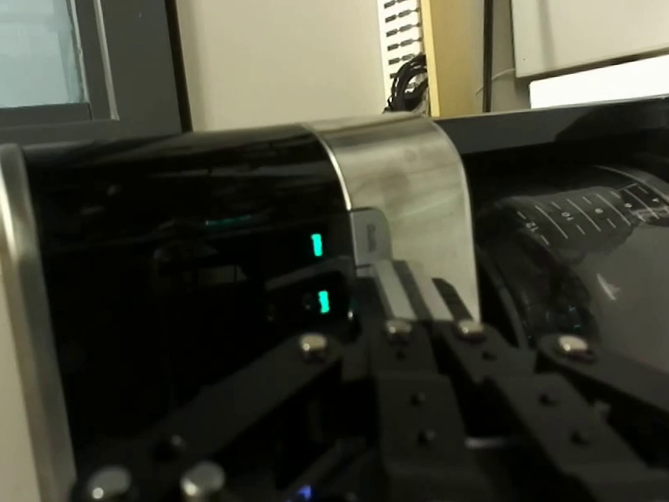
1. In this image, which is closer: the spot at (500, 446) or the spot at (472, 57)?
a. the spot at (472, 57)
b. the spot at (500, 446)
b
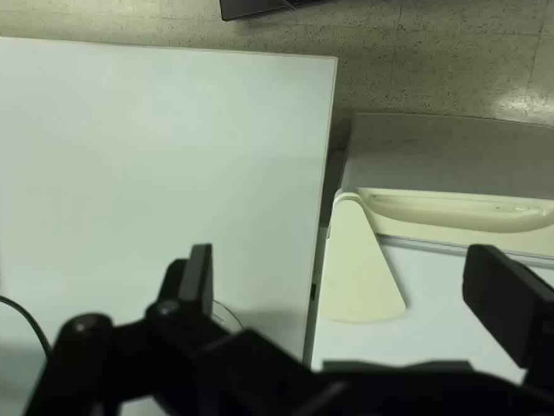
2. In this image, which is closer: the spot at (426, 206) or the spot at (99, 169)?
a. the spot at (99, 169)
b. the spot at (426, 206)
b
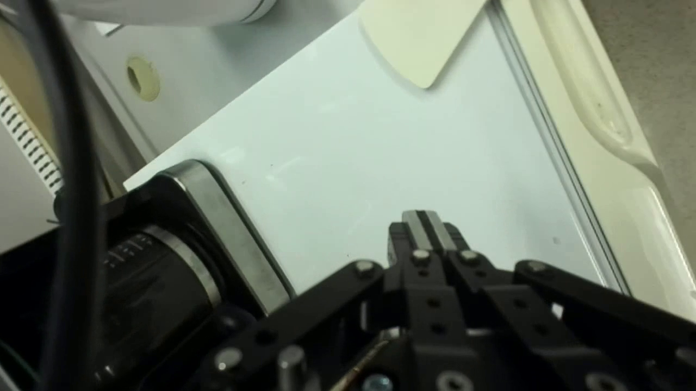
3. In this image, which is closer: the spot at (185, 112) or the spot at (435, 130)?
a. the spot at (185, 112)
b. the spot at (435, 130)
b
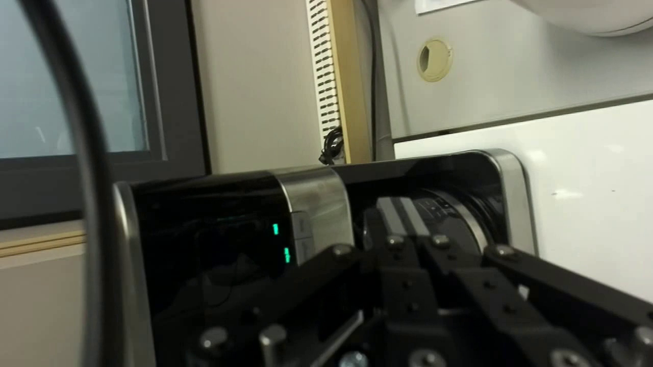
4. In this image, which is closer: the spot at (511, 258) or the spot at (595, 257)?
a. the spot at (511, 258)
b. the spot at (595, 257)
a
